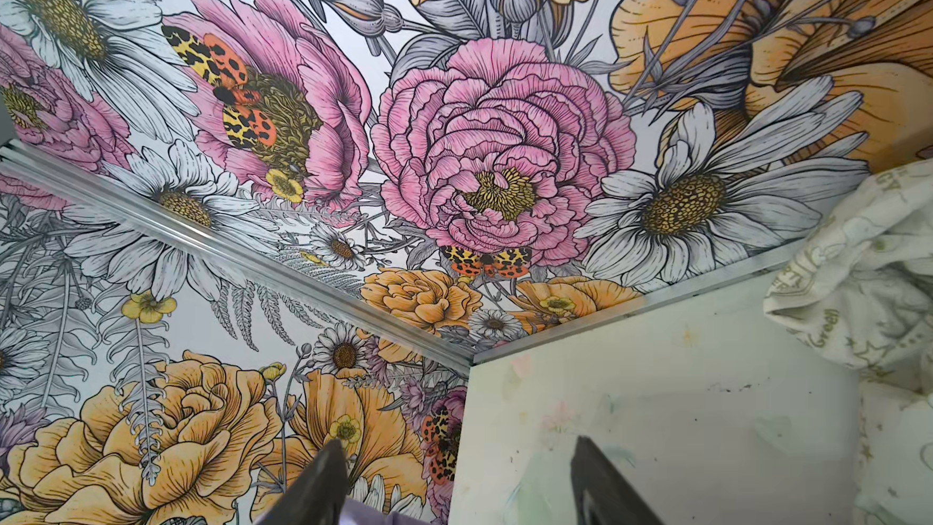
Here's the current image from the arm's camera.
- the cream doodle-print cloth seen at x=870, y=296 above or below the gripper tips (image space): Above.
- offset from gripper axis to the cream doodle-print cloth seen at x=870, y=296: Right: 38.1 centimeters, down: 8.9 centimeters.
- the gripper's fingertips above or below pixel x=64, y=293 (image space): Below.
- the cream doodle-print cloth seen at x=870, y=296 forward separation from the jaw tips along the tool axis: 20.8 centimeters.
